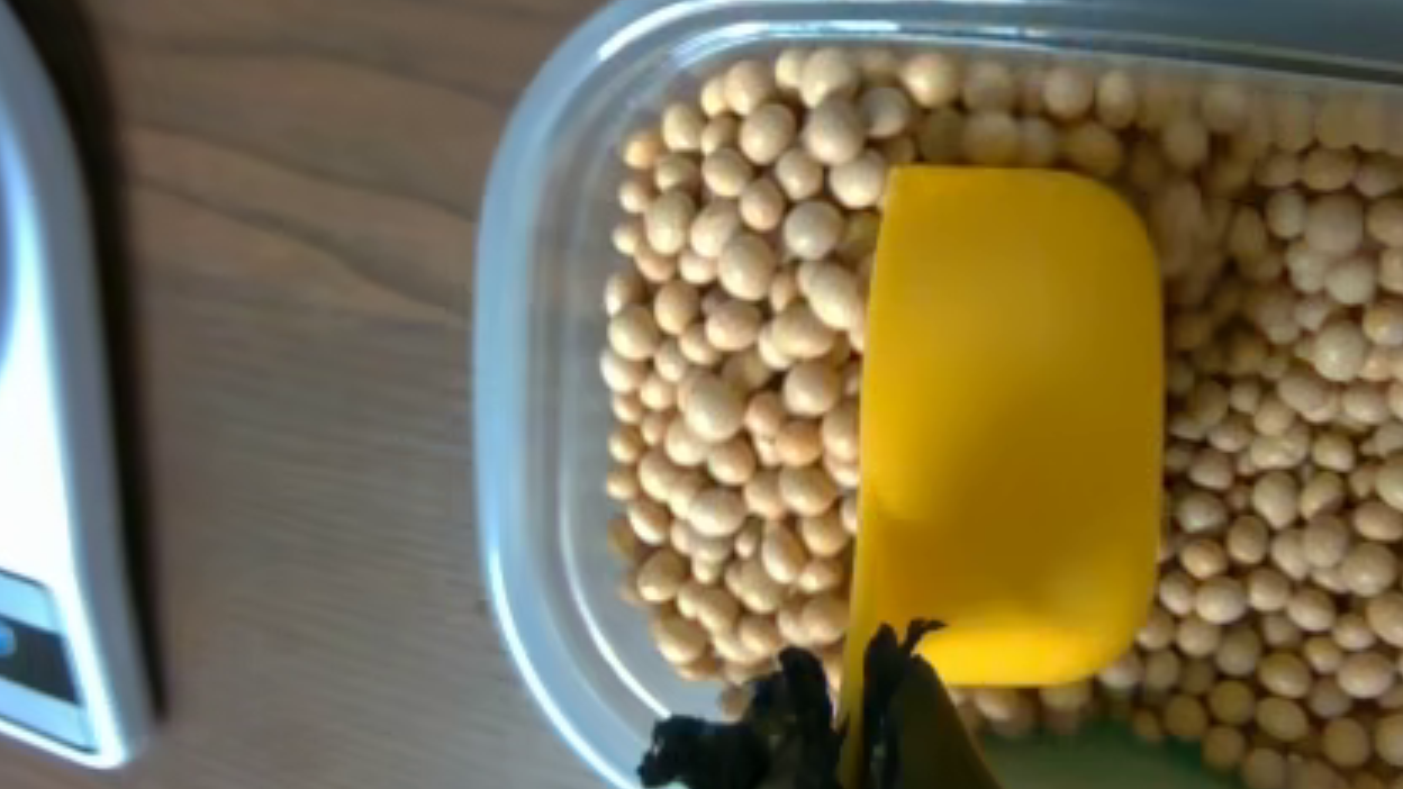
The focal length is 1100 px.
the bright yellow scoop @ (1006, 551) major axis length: 0.055 meters
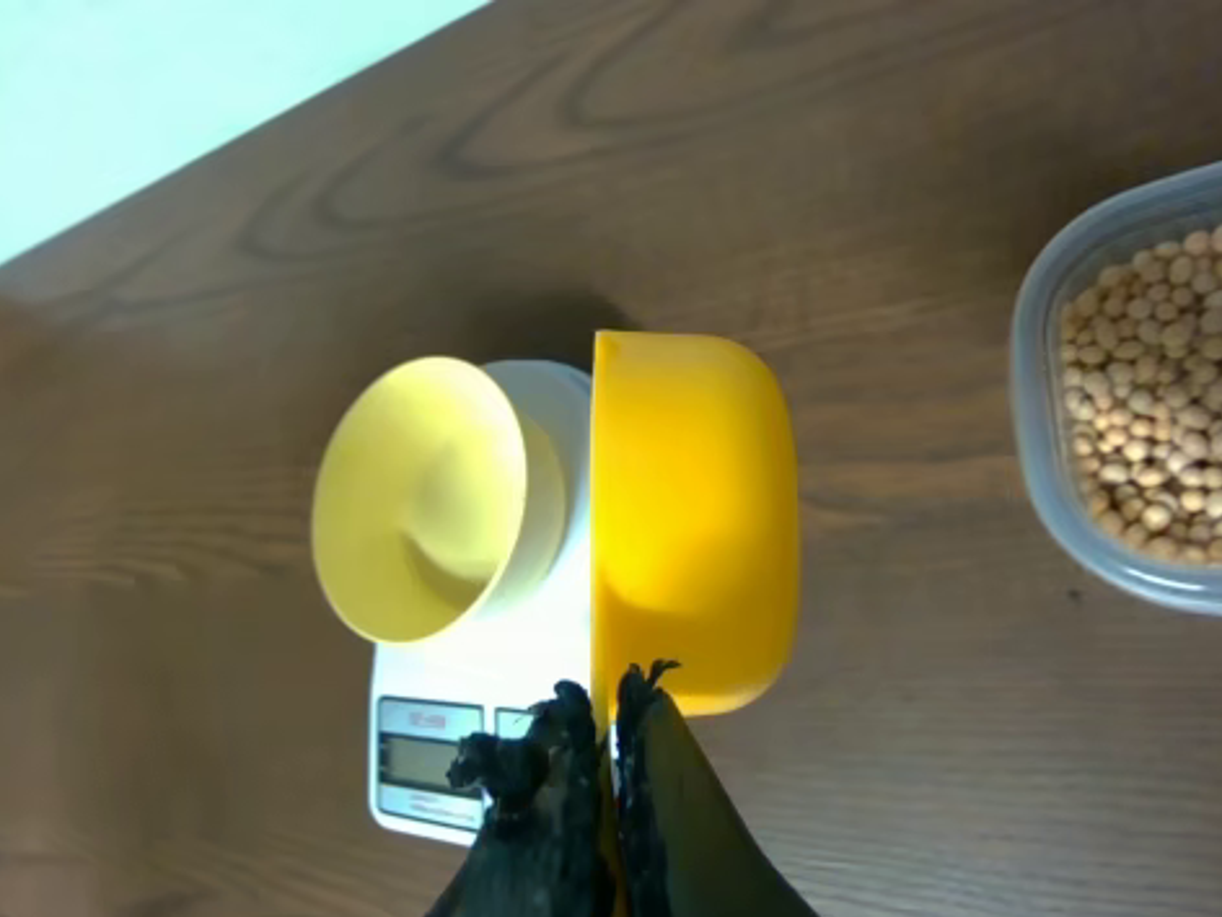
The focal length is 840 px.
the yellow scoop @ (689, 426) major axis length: 0.053 meters
